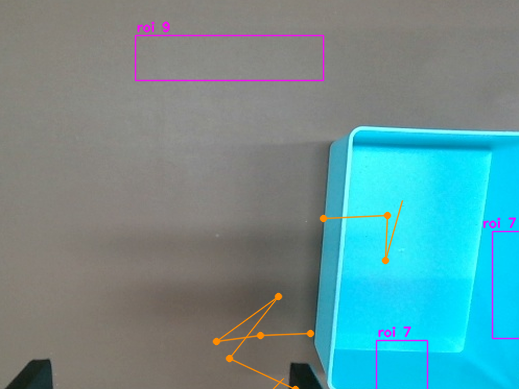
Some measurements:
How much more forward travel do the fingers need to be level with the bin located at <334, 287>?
~31.7 cm

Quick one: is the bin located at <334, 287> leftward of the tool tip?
nope

